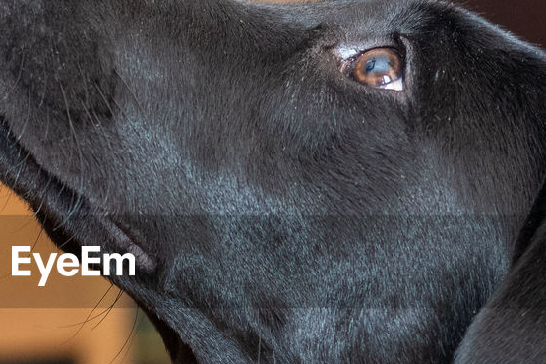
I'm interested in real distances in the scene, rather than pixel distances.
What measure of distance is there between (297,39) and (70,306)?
1.72 m

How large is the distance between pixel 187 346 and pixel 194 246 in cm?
14

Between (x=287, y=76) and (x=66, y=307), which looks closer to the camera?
(x=287, y=76)

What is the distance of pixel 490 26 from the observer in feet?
4.27

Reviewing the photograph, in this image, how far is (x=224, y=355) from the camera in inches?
50.1

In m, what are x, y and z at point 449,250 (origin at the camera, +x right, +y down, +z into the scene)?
(0.15, 0.06, 1.24)

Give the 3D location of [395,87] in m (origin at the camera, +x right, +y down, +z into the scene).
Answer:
(0.11, -0.08, 1.27)

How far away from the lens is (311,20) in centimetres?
133

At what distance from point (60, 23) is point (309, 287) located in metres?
0.32

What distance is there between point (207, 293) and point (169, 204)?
0.09 metres

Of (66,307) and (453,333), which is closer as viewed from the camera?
(453,333)

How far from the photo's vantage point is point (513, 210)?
4.07 ft

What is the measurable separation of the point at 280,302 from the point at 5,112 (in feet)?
0.97

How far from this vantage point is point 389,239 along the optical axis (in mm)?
1246

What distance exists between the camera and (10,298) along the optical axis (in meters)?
2.71

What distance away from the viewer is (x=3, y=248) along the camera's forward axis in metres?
2.02

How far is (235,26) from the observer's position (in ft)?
4.27

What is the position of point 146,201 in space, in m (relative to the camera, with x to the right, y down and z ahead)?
(-0.11, 0.02, 1.21)

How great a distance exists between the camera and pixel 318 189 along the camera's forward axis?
4.08 feet

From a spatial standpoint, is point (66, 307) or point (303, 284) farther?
point (66, 307)

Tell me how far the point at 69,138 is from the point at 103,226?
0.27 ft
